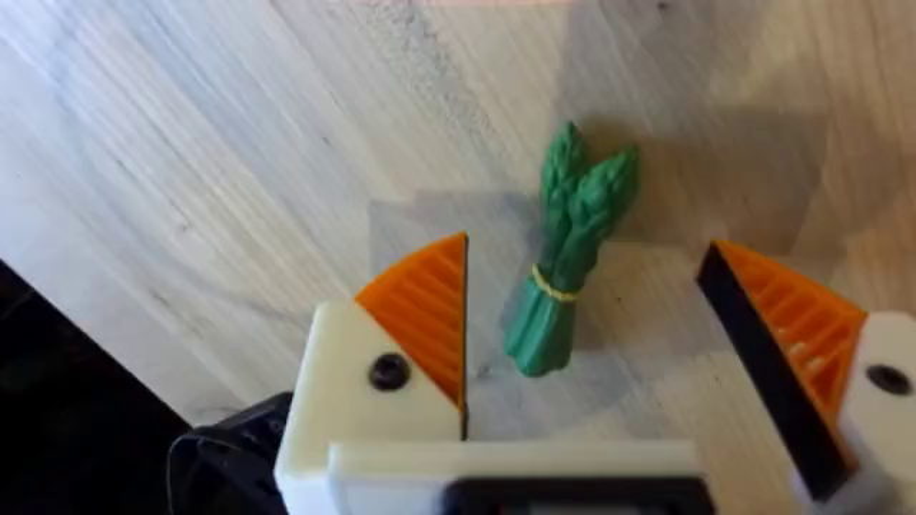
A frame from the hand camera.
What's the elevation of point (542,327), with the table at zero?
Approximately 1.9 cm.
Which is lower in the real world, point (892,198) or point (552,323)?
Point (892,198).
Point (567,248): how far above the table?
Approximately 2.2 cm.
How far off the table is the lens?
Approximately 19.2 cm.
